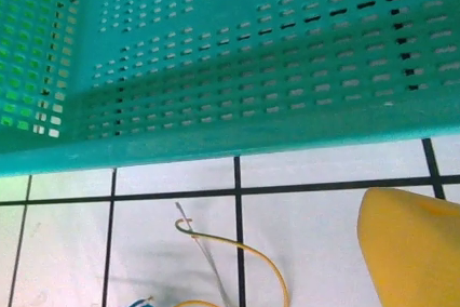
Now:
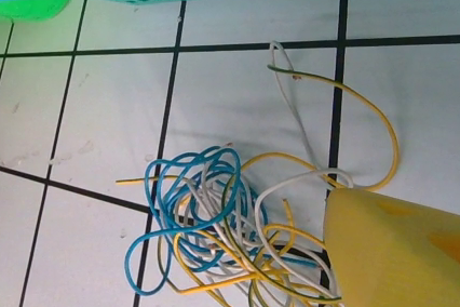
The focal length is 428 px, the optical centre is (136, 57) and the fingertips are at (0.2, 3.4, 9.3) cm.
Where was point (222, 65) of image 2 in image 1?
[150, 213]
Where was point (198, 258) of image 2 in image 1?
out of view
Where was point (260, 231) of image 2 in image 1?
out of view
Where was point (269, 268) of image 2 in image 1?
out of view
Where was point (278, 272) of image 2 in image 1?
out of view
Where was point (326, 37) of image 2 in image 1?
[227, 186]
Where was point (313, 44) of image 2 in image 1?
[218, 193]
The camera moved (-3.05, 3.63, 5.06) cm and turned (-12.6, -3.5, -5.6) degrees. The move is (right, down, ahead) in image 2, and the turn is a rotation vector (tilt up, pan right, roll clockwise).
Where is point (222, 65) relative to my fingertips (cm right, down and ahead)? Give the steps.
Match in image 1: (150, 213)
Lens distortion: small
With the camera's turn undone = (150, 213) rotated by (12.6, 3.5, 5.6) degrees = (165, 115)
Disparity in x = 165 − 222 = -57 px
Pixels from centre = 165 − 136 = 29 px
Depth = (focal length × move right − pixels from centre × move ahead) ÷ disparity = (428 × (-3.05) − 29 × 5.06) ÷ (-57) = (-1305.4 − 146.74) ÷ (-57) = -1452.14 ÷ (-57) = 25.5 cm
Right of the camera = (x − centre x) × depth ÷ focal length = (222 − 136) × 25.5 ÷ 428 = 5.1 cm
Down from the camera = (y − centre y) × depth ÷ focal length = (65 − 57) × 25.5 ÷ 428 = 0.5 cm
Offset = (right, down, depth) − fingertips = (5.1, 0.5, 25.5) − (0.2, 3.4, 9.3) = (4.9, -2.9, 16.2) cm
Between the fingers? no
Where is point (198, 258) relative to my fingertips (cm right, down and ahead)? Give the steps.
Match in image 1: out of view, so can't triangulate
Estimated depth ≈ 19.7 cm
Right of the camera = (x − centre x) × depth ÷ focal length = (198 − 136) × 19.7 ÷ 428 = 2.9 cm
Down from the camera = (y − centre y) × depth ÷ focal length = (258 − 57) × 19.7 ÷ 428 = 9.3 cm
Offset = (right, down, depth) − fingertips = (2.9, 9.3, 19.7) − (0.2, 3.4, 9.3) = (2.7, 5.9, 10.4) cm
Between the fingers? no
